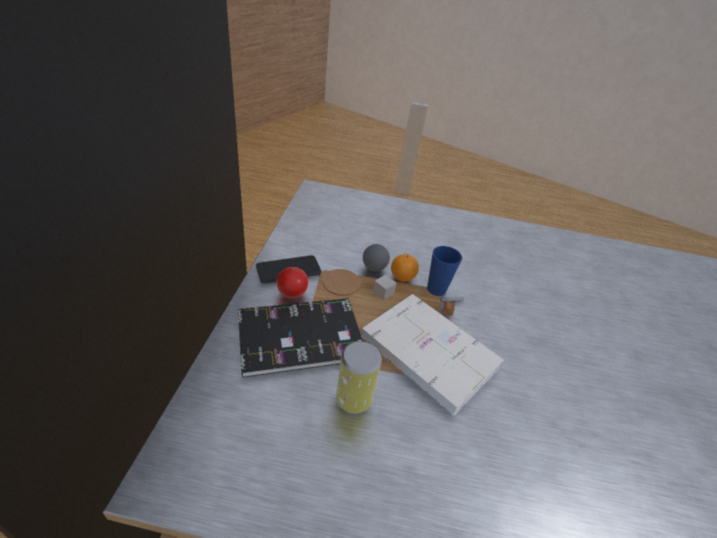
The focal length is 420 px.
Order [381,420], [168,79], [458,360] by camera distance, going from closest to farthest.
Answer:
1. [381,420]
2. [458,360]
3. [168,79]

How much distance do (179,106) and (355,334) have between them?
65.1cm

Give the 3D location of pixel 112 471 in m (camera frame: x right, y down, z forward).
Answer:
(-0.578, 0.475, 0.994)

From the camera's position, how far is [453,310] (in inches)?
37.02

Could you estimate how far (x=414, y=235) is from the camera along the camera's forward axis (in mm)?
1179

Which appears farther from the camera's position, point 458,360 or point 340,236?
point 340,236

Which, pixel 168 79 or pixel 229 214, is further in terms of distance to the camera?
pixel 229 214

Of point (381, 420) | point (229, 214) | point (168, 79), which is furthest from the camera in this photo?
point (229, 214)

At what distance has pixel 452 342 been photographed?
0.855m

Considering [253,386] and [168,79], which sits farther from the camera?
[168,79]

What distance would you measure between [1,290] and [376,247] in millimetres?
690

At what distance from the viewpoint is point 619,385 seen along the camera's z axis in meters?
0.856

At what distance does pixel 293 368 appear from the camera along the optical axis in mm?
793

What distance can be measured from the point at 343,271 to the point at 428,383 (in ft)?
1.180

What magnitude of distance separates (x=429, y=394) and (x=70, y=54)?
81.2 centimetres

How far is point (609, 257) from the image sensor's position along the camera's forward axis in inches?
47.39

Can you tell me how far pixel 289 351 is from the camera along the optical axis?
0.809 metres

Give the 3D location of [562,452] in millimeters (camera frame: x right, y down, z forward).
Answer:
(351, 316, 729)

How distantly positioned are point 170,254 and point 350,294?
0.471m

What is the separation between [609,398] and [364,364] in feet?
1.688

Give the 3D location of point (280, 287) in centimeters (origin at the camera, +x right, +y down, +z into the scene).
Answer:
(-16.8, 3.9, 90.6)

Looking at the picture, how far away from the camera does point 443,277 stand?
95.1 cm

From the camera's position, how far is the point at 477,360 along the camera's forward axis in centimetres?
82.7
